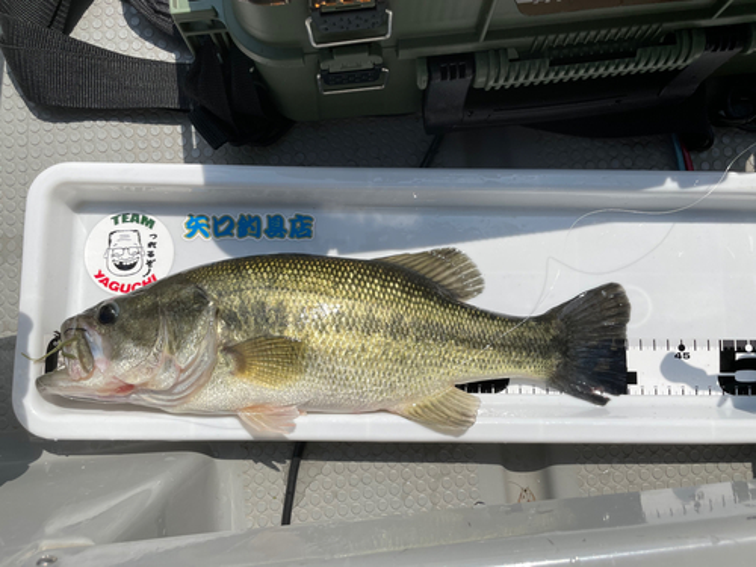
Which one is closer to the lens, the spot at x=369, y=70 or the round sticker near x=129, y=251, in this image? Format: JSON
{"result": "spot at x=369, y=70"}
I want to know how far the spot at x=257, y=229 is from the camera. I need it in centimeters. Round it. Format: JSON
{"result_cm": 47}
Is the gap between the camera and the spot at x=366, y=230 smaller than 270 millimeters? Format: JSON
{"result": false}
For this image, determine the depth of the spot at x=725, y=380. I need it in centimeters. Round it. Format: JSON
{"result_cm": 47}
